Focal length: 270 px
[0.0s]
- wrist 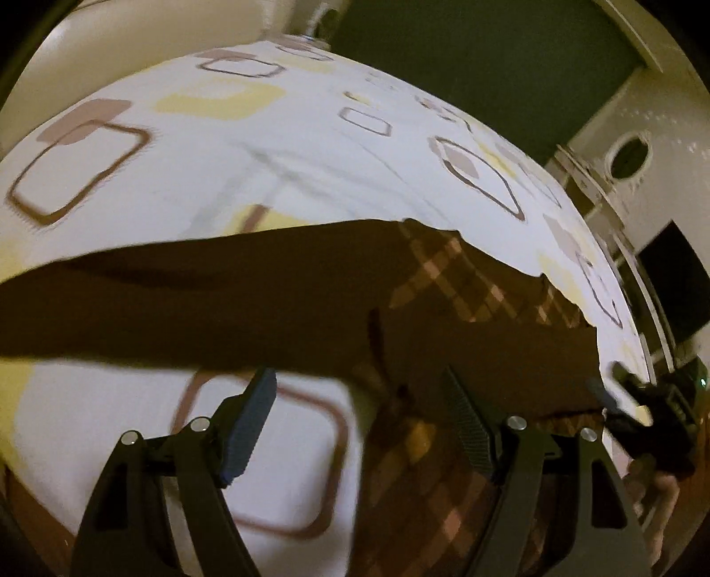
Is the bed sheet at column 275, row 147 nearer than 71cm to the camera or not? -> Yes
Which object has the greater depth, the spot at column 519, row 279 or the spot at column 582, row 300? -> The spot at column 582, row 300
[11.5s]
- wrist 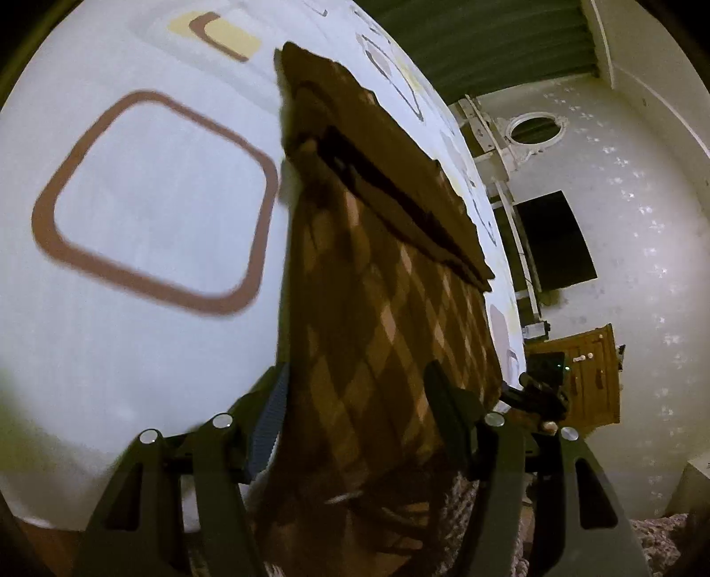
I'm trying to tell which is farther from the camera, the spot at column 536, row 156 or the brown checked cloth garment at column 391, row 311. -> The spot at column 536, row 156
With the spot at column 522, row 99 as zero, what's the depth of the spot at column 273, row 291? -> -209.0cm
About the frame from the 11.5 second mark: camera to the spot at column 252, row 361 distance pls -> 10.0cm
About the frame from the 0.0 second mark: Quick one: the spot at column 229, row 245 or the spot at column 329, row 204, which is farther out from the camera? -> The spot at column 329, row 204
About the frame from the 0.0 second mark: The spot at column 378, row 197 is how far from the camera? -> 31.3cm
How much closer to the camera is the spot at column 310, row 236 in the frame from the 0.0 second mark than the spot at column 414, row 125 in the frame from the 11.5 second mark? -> 20.5cm
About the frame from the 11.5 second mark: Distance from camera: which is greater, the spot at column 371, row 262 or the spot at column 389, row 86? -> The spot at column 389, row 86
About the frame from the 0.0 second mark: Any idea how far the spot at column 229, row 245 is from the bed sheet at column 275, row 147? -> 18.8cm
